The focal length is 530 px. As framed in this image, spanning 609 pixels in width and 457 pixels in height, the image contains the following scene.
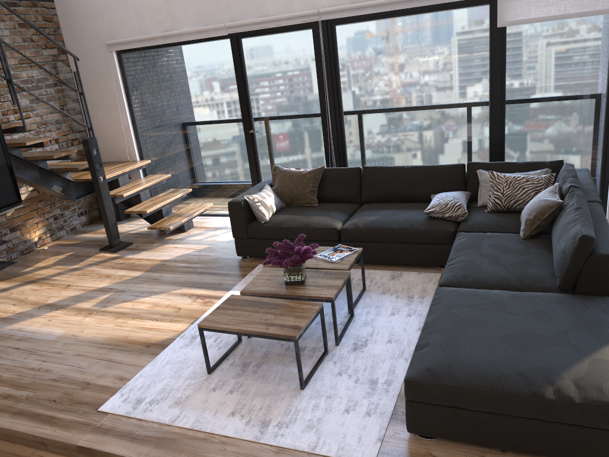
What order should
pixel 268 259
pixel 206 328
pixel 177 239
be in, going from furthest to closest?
pixel 177 239 > pixel 268 259 > pixel 206 328

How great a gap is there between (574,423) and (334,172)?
3.39 metres

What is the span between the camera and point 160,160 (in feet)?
21.5

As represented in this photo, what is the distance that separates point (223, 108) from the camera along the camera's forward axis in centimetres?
596

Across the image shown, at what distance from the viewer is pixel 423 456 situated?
2.42 meters

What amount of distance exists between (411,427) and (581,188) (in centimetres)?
251

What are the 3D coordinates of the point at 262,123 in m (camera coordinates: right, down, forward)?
(-0.47, -1.26, 5.86)

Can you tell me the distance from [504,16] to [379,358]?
127 inches

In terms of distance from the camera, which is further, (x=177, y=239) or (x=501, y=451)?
(x=177, y=239)

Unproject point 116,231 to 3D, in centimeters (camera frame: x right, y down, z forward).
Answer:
(-205, -5, 574)

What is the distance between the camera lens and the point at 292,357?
3.32 m

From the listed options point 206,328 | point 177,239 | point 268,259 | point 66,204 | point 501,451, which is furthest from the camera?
point 66,204

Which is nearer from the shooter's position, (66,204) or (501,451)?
(501,451)

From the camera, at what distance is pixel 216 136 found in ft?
20.1

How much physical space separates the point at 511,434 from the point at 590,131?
3.41 meters

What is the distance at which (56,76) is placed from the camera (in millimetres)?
5083

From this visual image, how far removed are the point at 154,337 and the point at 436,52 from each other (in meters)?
3.56

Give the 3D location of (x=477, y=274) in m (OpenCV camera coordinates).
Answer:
(1.08, 0.24, 3.29)

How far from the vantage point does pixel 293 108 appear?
5.67 meters

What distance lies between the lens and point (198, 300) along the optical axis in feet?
14.0

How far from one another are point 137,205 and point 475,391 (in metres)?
4.61

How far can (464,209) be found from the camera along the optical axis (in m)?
4.25

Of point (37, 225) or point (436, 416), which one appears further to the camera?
point (37, 225)
